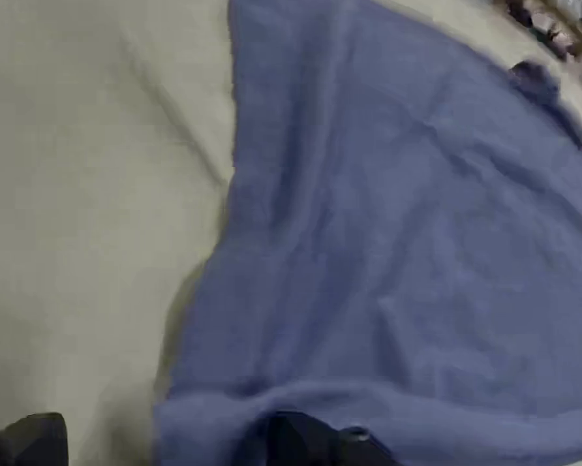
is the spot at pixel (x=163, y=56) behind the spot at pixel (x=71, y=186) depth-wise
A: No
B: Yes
B: Yes
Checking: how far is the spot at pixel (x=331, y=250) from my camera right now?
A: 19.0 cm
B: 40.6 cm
A: 19.0 cm
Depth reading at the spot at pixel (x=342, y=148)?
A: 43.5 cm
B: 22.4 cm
B: 22.4 cm
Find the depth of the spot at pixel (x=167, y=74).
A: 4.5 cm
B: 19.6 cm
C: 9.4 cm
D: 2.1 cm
B: 19.6 cm
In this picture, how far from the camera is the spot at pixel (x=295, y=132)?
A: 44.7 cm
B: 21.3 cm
B: 21.3 cm
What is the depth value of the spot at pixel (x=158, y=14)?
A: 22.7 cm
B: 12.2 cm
A: 22.7 cm
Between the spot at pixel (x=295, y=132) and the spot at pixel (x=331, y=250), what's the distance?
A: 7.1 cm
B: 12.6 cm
A: 7.1 cm
